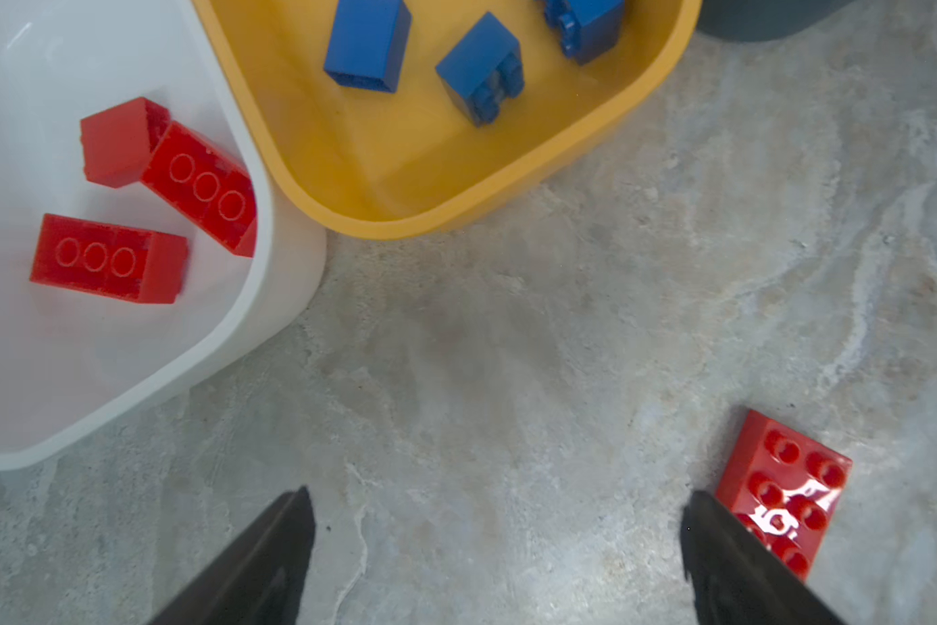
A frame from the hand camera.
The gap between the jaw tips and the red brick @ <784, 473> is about 13.5 centimeters.
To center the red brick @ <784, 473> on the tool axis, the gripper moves 11.0 centimeters right and 5.6 centimeters down.
